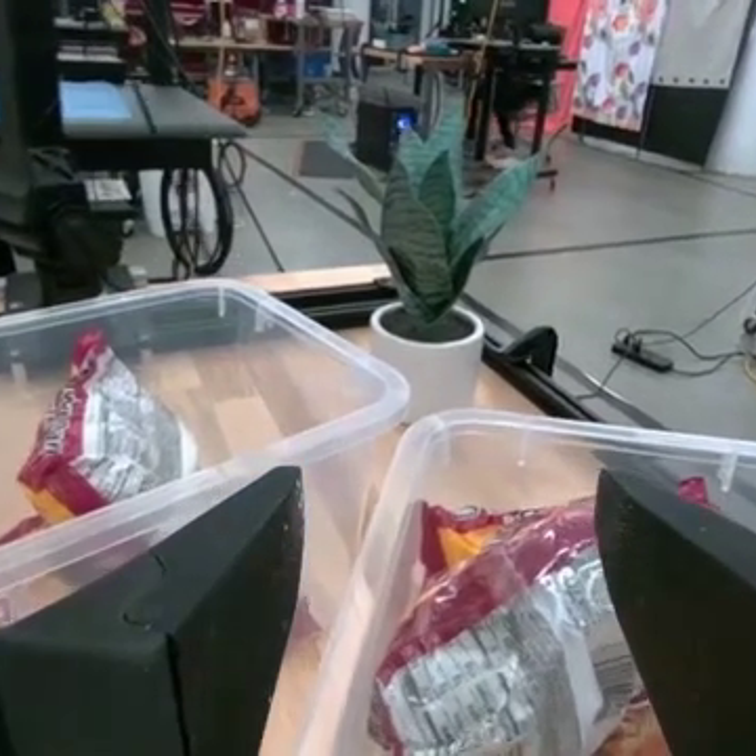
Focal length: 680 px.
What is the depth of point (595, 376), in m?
2.649
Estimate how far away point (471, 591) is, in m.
0.199
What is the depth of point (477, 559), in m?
0.204
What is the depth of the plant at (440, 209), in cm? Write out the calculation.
Actual size ≈ 16.2 cm
Endpoints: (432, 136), (456, 336)
Apparent size = sqrt((456 - 432)^2 + (336 - 136)^2) = 201 px
Distance = focal length * actual size / apparent size = 680 * 16.2 / 201 = 54.8 cm
